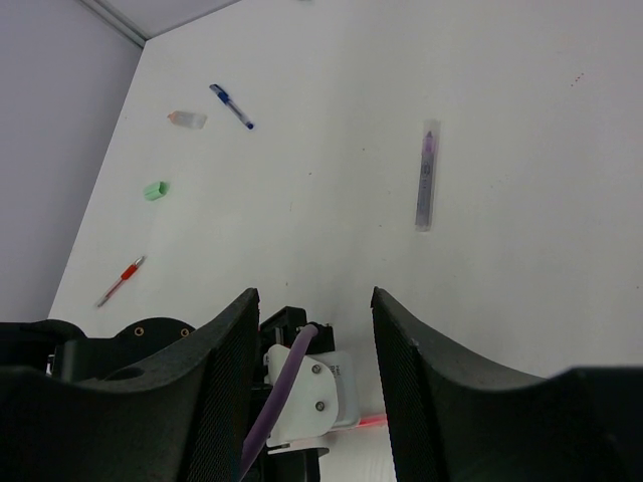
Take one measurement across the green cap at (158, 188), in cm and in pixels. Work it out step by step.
Physical span ~ 4.2 cm
Edges: (143, 195), (168, 185)
Span in the image = sqrt((168 - 143)**2 + (195 - 185)**2) = 27 px
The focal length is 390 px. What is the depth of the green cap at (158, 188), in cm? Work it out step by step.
Depth = focal length * physical span / span in the image = 390 * 4.2 / 27 = 60.7 cm
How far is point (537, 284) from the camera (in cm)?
31.2
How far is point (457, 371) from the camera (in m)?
0.075
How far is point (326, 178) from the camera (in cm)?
46.3
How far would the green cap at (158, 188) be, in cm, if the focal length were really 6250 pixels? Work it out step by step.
Depth = focal length * physical span / span in the image = 6250 * 4.2 / 27 = 972.2 cm
